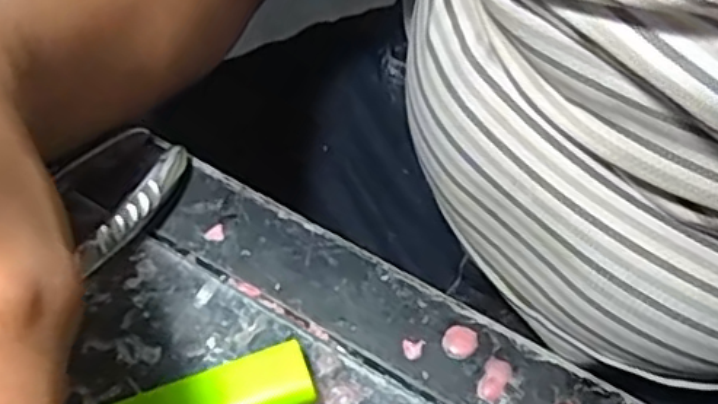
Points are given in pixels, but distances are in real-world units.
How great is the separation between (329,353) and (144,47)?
12.8 cm

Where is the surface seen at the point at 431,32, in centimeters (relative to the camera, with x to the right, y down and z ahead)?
(3.8, -8.7, 42.0)

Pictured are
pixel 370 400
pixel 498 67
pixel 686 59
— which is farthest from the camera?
pixel 498 67

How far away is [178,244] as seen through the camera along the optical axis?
0.942 feet

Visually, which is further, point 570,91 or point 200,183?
point 570,91

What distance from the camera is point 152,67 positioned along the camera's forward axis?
0.988 feet

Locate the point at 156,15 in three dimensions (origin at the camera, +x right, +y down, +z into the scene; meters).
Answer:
(-0.074, -0.068, 0.306)

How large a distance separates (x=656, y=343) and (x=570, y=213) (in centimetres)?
7.3

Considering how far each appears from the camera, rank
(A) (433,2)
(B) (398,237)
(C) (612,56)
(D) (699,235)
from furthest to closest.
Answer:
(B) (398,237) → (A) (433,2) → (D) (699,235) → (C) (612,56)

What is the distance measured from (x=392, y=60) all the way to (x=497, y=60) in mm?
137

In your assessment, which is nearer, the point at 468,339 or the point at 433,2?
the point at 468,339

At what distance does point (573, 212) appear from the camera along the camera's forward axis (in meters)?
0.361

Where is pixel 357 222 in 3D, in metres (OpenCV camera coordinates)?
(-0.001, 0.013, 0.500)

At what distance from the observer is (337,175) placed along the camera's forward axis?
0.508 m

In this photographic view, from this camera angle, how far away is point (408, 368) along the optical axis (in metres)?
0.256

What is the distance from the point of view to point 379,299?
270 millimetres

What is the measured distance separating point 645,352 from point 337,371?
185 millimetres

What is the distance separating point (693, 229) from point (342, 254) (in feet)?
0.536

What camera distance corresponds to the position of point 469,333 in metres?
0.260

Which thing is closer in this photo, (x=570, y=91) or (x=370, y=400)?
(x=370, y=400)

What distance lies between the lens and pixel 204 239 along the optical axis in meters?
0.287

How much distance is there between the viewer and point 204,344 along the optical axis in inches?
10.27

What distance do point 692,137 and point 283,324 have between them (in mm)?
171
